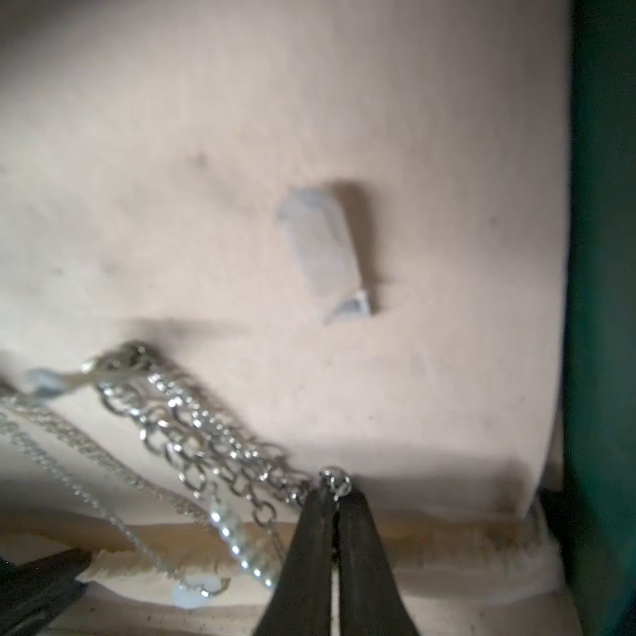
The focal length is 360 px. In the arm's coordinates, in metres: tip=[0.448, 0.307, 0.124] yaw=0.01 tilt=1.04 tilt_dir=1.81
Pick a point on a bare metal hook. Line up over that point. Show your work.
Bare metal hook: pixel (325, 253)
Going straight down, the gripper lands at: (327, 515)
Offset right in the image: about 0.024 m
Offset up in the image: about 0.028 m
Image right, in the arm's axes = (cos(yaw), sin(yaw)) = (cos(0.01), sin(0.01)) = (1.000, 0.010)
Image up, in the arm's axes = (-sin(yaw), cos(yaw)) = (-0.010, 1.000)
Move = offset right * image right + offset up * image up = 0.024 * (1.000, 0.010) + 0.028 * (-0.010, 1.000) = (0.024, 0.028) m
Target = tip + move = (0.448, 0.307) + (0.024, 0.028) = (0.472, 0.335) m
Length of the move = sqrt(0.024^2 + 0.028^2) = 0.037 m
Lined up already (within 0.02 m)? 0.037 >= 0.02, so no
